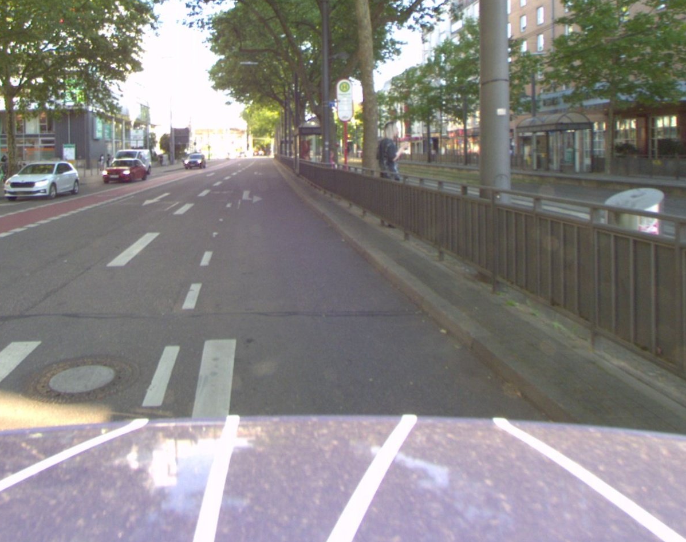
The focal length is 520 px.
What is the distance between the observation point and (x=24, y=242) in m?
9.37

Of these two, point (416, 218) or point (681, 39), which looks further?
point (681, 39)

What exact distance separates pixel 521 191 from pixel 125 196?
15.6 m

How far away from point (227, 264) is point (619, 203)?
14090mm

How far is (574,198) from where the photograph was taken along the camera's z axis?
1920 cm

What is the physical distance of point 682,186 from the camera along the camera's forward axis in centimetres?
2008

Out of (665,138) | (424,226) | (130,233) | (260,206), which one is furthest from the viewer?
(665,138)

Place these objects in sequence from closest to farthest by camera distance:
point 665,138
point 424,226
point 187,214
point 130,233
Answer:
point 424,226 → point 130,233 → point 187,214 → point 665,138

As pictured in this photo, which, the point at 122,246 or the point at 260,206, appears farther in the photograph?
the point at 260,206

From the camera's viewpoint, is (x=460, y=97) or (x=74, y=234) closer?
(x=74, y=234)

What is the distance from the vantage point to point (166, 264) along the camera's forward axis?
770 centimetres

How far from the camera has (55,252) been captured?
27.8 feet

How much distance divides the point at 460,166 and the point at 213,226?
31.1m

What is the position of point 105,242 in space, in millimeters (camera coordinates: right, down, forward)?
(-4527, -443, 9390)

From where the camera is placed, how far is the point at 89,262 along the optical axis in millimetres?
7787

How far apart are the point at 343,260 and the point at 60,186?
15172mm

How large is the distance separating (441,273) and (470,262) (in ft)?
2.83

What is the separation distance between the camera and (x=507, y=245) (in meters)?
5.06

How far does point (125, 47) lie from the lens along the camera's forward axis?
89.0 ft

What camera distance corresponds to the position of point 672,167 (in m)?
23.9

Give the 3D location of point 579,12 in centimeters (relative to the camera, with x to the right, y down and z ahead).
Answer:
(1138, -1266, 2637)

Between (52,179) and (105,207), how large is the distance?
13.5ft

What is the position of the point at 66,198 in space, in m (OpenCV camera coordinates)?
(-11.04, -2.66, 19.01)
